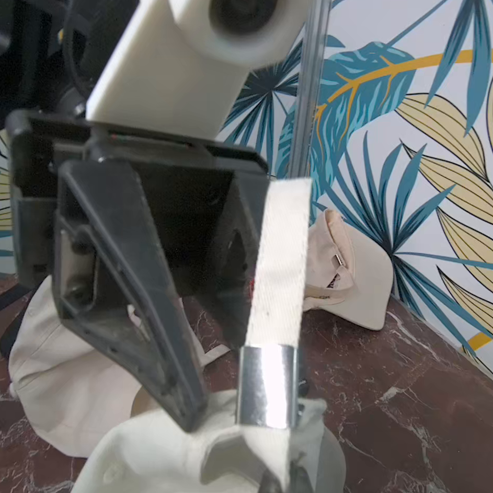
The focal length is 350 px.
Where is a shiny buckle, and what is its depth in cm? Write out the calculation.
Pixel: (269, 385)
Edges: (238, 383), (297, 387)
Apparent size = √((297 − 238)² + (387 − 383)²) = 59 px
Physical size ≈ 1.6 cm
Depth = focal length × physical size ÷ apparent size = 350 × 1.6 ÷ 59 = 9.5 cm
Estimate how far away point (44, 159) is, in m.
0.119
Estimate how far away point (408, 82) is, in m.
0.583
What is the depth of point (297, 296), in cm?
10.5
